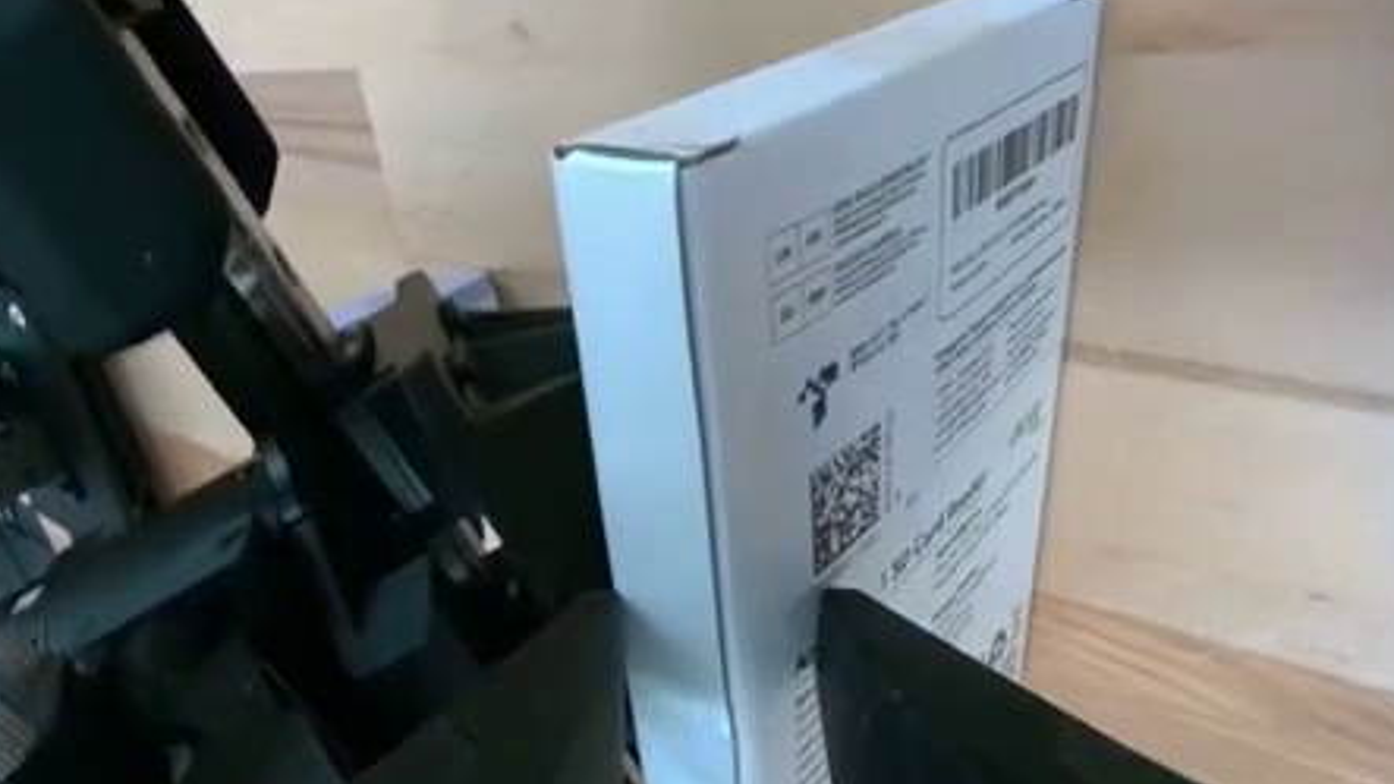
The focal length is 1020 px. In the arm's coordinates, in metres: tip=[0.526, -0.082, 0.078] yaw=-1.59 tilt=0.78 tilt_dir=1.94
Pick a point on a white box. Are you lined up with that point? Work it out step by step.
White box: pixel (866, 451)
Going straight down, the gripper lands at: (958, 442)
Offset right in the image ≈ 0.003 m
Offset up in the image ≈ 0.017 m
Image right, in the arm's axes = (cos(yaw), sin(yaw)) = (cos(-1.59), sin(-1.59)) = (-0.019, -1.000)
Image up, in the arm's axes = (-sin(yaw), cos(yaw)) = (1.000, -0.019)
Move = offset right · image right + offset up · image up = 0.003 · (-0.019, -1.000) + 0.017 · (1.000, -0.019) = (0.017, -0.003) m
Target = tip + move = (0.526, -0.082) + (0.017, -0.003) = (0.543, -0.085) m
Length of the move = √(0.017² + (-0.003)²) = 0.017 m
Lined up (within 0.02 m)? 0.017 < 0.02, so yes
